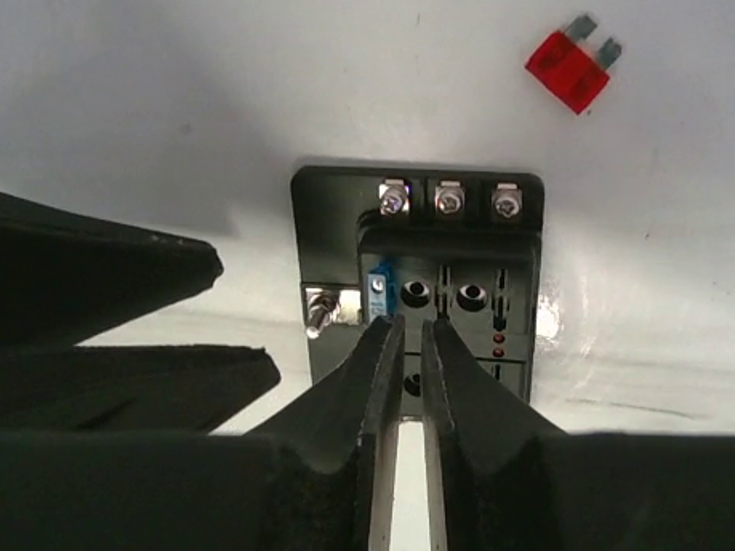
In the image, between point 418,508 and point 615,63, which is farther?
point 418,508

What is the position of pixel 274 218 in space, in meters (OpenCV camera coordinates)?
(-0.028, -0.017, 0.192)

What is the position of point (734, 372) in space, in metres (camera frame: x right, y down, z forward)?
(0.110, 0.029, 0.179)

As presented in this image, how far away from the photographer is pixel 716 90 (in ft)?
0.476

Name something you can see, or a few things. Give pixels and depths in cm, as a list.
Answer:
- fuse box [442, 285]: 16.6 cm
- bench [148, 26]: 17.3 cm

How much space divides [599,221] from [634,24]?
0.170 feet

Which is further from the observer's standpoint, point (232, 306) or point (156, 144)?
point (232, 306)

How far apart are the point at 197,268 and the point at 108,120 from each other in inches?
2.06

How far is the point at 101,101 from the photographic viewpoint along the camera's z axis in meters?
0.187

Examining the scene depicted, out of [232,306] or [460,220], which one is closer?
[460,220]

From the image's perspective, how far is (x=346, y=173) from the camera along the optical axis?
6.90 inches

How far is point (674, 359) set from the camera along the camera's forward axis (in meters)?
0.182

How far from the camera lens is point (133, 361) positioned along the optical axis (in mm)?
135

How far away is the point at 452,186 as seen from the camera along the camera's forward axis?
168mm

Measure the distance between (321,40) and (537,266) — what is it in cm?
8.2

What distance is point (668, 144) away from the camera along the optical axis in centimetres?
15.4

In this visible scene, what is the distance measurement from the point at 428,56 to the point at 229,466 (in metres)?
0.140

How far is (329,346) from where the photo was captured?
0.203 meters
